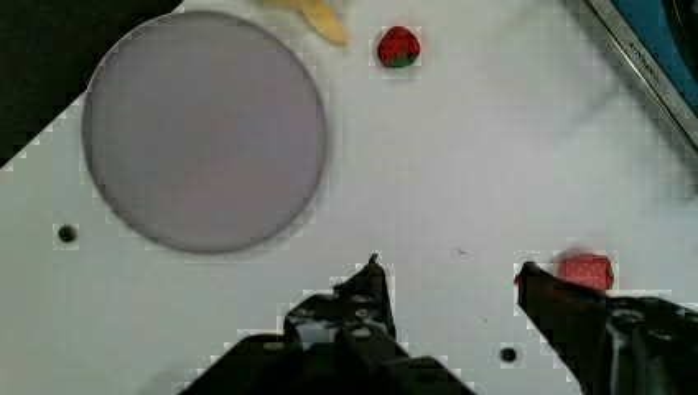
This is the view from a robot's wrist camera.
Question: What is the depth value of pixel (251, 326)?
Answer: Roughly 21.0 inches.

